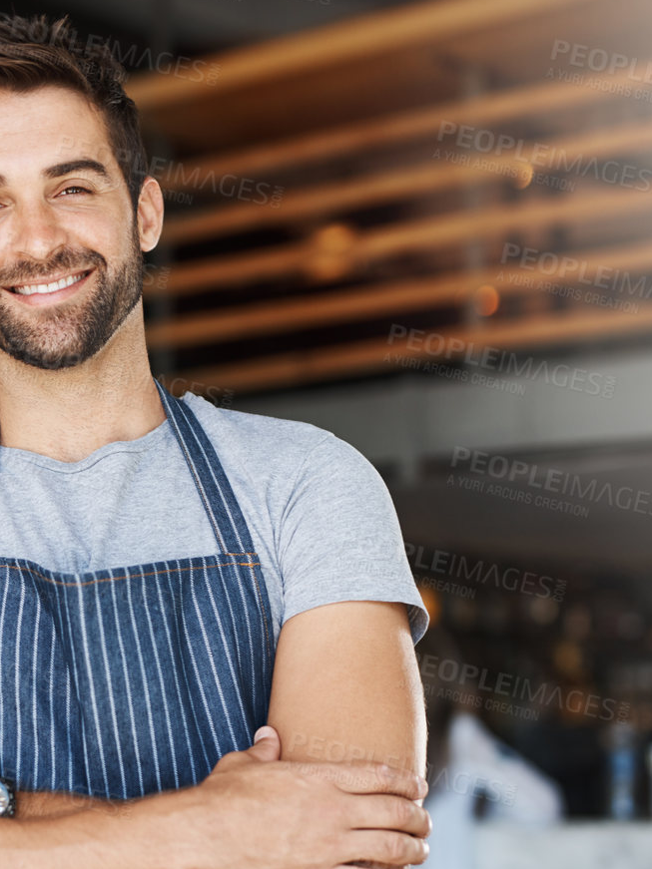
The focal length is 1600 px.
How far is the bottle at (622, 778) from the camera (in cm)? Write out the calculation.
Edge pixels: (622, 721), (622, 821)
Real span ≈ 28.3 cm
Span in pixels = 821 − 721 = 100 px
Distance from the camera = focal length × real span ÷ span in pixels = 1600 × 28.3 ÷ 100 = 452.8 cm
